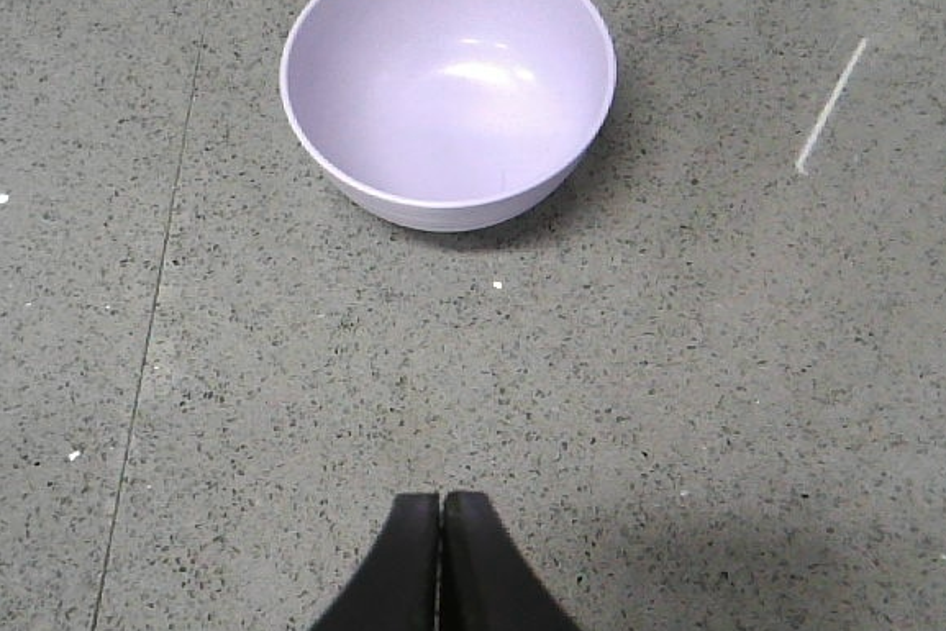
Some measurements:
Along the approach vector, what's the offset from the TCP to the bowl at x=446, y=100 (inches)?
11.4
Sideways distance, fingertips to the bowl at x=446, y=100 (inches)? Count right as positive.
+0.2
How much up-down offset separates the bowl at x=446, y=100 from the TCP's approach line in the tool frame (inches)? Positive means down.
-1.7
